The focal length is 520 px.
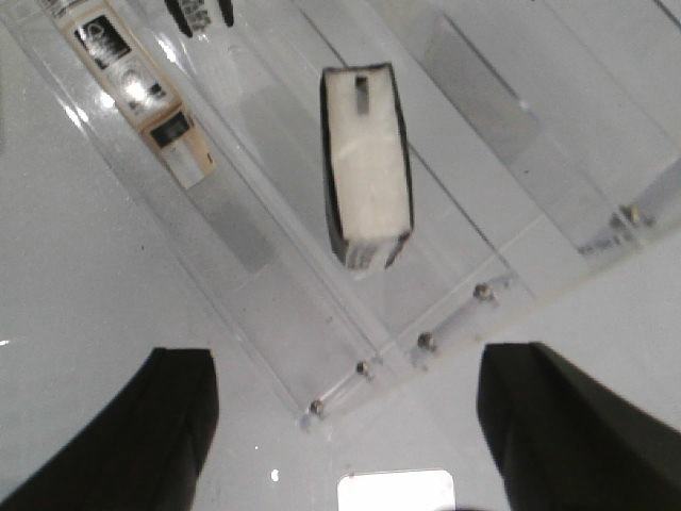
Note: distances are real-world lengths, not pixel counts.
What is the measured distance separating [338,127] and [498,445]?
0.099 metres

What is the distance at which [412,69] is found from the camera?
33.3cm

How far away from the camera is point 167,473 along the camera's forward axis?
0.258 ft

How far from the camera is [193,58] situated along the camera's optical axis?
320 millimetres

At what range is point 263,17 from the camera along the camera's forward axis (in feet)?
1.084

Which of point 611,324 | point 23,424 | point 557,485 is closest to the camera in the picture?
point 557,485

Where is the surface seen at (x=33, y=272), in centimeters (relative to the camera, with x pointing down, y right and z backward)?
(1.6, -16.8, -29.3)

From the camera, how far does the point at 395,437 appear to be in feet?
0.949

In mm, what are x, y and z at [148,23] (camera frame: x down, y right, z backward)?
(-133, -114, -320)

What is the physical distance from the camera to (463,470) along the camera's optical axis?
0.288m

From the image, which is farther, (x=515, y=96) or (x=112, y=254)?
(x=515, y=96)

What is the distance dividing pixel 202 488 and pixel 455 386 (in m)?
0.147

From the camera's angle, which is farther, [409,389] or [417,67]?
[417,67]

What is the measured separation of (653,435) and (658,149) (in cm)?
31.3

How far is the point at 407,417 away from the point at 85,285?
0.193 metres

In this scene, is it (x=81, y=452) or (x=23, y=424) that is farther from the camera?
(x=23, y=424)

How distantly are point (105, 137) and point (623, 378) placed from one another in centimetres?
33.0

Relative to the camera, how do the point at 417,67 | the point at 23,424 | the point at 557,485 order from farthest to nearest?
the point at 417,67 → the point at 23,424 → the point at 557,485

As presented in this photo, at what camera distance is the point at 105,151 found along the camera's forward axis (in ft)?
1.008

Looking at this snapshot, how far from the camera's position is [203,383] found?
0.102m

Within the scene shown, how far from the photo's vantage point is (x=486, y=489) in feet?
0.944

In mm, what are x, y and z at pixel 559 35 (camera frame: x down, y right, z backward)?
(-136, 145, -346)

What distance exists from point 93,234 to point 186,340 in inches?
3.17
